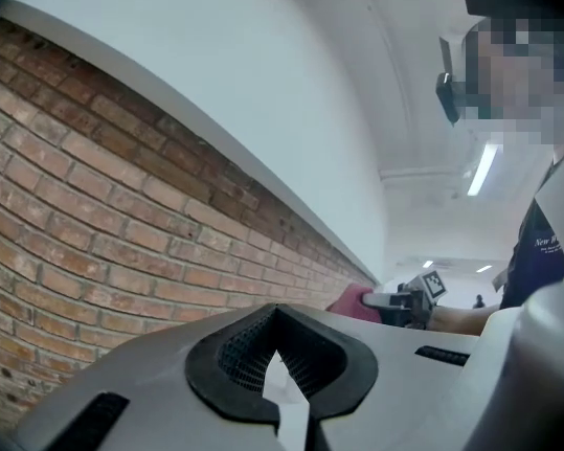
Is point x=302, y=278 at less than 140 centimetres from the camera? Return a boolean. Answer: true
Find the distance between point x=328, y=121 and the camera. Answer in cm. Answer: about 74.1 centimetres
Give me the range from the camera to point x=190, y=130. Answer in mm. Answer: about 346 millimetres
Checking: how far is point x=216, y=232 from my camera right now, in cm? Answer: about 46.7 centimetres
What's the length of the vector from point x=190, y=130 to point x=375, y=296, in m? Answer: about 0.583 metres
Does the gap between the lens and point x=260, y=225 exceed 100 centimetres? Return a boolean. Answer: false
